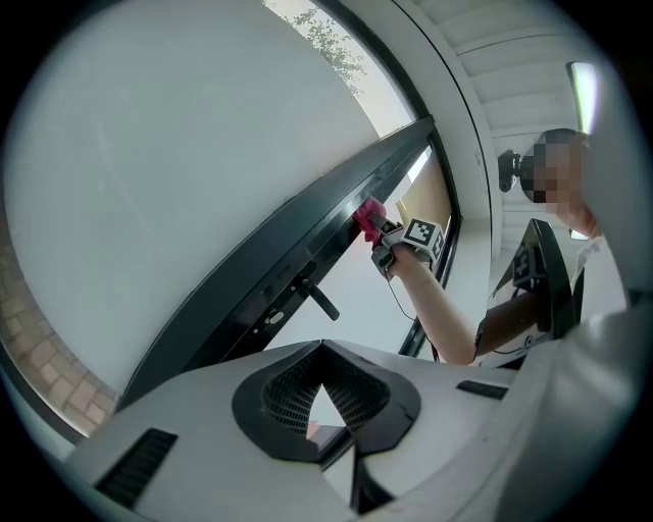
Checking: how far is the handle at column 318, row 299 from the cloth at column 362, row 215, in m? Digits only.
0.227
Does the cloth at column 362, row 215 sit beyond the 0.22 meters mark from the camera? (Y/N)
Y.
Estimate the real-world distance between the point at column 352, row 383 and the point at column 253, row 330. (in m) Digits only.
0.242
